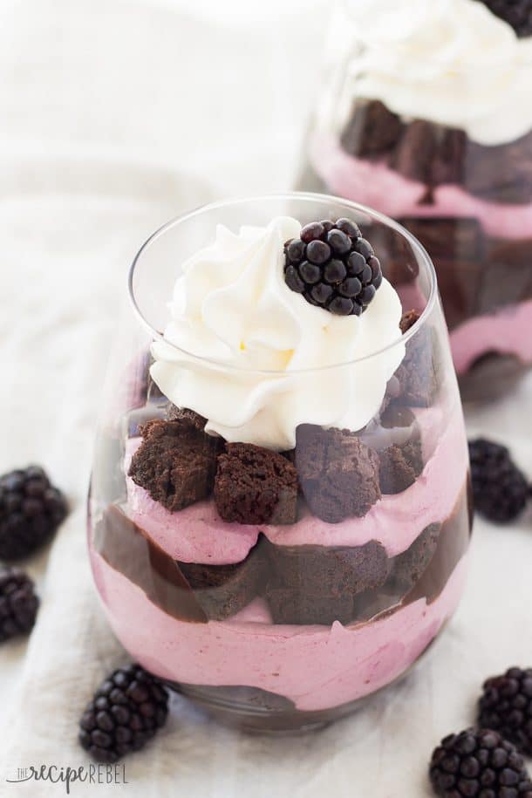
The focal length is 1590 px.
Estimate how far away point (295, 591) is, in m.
0.362
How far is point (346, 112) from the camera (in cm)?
50.8
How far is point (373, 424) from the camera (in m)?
0.366
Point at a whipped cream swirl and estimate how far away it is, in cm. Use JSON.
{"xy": [269, 344], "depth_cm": 37.0}
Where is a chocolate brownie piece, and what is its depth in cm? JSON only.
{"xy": [328, 568], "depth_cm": 36.0}
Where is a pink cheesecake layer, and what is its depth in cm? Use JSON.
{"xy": [274, 647], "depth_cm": 37.3}
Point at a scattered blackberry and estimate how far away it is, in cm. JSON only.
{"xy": [332, 267], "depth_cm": 36.9}
